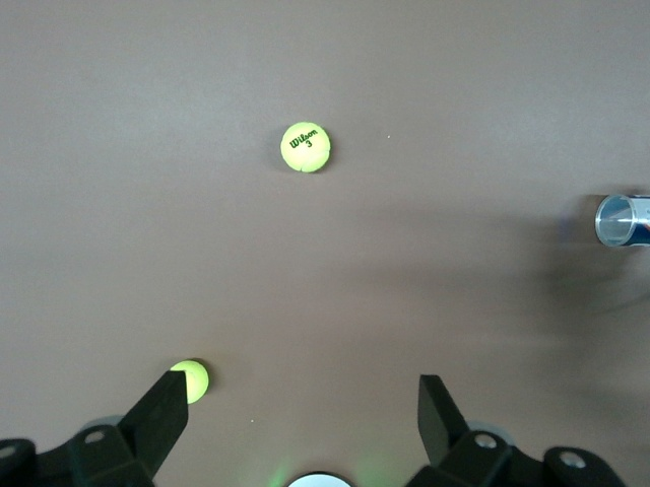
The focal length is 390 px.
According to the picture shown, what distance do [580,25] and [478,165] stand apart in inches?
9.10

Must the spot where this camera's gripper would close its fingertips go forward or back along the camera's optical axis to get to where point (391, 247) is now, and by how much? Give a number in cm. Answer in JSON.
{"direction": "forward", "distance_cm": 45.5}

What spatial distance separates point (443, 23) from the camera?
1.800ft

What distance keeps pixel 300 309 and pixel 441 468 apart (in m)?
0.559

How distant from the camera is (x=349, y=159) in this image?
1.938ft

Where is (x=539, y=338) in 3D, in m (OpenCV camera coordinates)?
(0.351, 0.151, 0.649)

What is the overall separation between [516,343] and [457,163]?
31.6 centimetres

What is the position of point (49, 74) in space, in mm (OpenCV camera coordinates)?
(-406, -253, 568)

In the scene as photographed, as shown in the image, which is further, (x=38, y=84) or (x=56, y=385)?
(x=56, y=385)

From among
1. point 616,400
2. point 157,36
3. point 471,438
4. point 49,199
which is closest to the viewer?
point 471,438

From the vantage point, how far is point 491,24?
21.59 inches

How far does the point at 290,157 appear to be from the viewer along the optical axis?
541 mm

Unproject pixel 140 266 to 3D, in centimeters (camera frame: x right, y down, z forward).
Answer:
(-30.1, 3.0, 63.0)

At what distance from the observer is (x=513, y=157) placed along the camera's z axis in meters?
0.588

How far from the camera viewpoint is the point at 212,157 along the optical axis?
0.592m

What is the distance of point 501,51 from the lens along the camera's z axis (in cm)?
55.6

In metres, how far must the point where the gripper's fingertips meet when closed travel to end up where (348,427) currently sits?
0.585

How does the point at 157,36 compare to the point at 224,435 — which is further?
the point at 224,435

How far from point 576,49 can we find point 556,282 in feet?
1.138

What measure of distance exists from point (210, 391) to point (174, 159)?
391 millimetres

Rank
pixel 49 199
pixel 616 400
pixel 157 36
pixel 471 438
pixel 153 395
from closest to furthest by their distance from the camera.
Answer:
pixel 471 438 → pixel 153 395 → pixel 157 36 → pixel 49 199 → pixel 616 400

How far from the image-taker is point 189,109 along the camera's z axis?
57.7 centimetres

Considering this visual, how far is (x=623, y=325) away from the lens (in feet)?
2.112

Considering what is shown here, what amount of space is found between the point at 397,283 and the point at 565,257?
268 mm

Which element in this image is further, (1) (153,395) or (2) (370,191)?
(2) (370,191)

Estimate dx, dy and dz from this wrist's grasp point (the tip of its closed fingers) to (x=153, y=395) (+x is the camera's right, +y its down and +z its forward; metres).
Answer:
(-0.047, -0.013, -0.035)

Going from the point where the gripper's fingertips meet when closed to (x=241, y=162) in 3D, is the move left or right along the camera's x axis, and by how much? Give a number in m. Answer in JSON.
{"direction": "left", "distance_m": 0.121}
